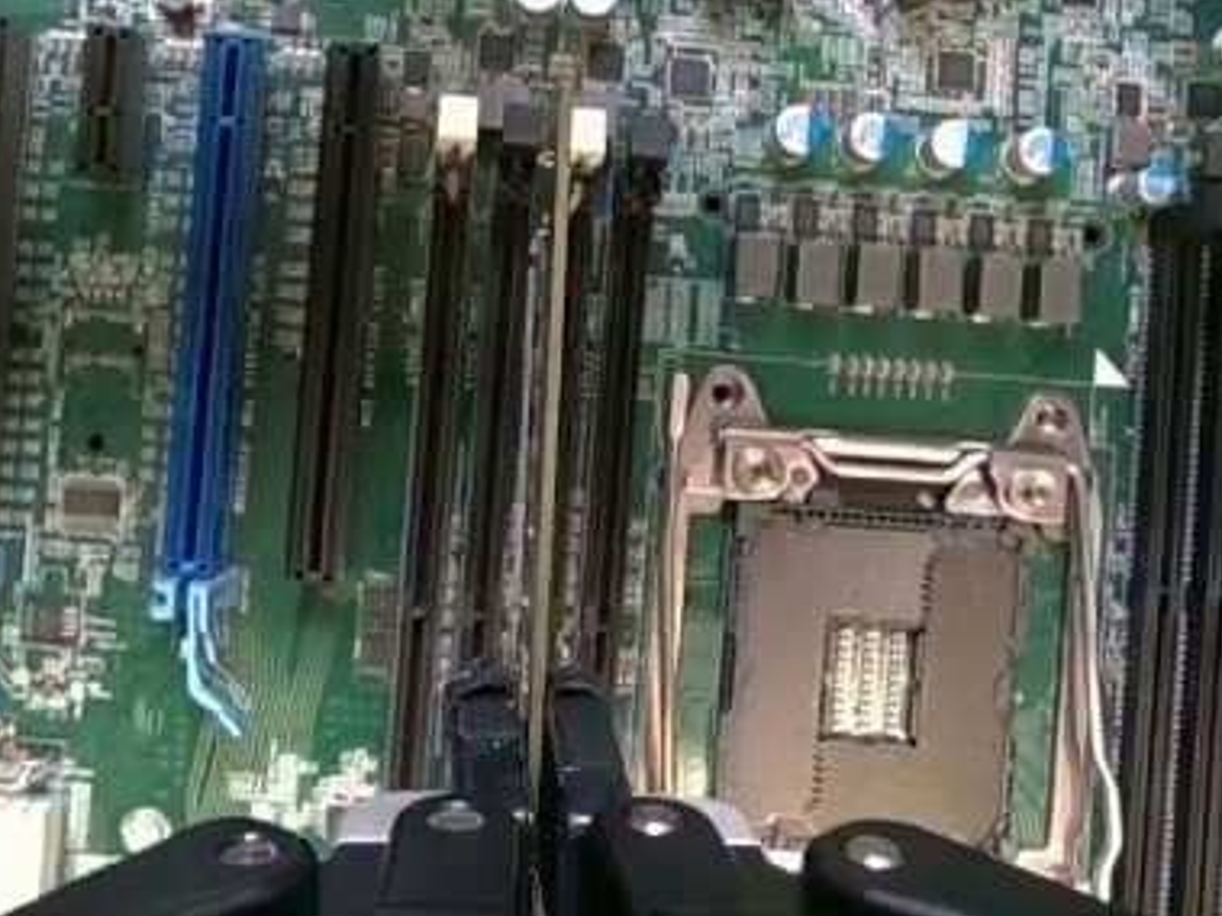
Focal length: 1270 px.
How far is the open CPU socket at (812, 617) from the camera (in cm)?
21.6
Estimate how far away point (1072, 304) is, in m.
0.21
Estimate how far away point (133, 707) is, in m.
0.22
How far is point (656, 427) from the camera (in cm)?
21.6
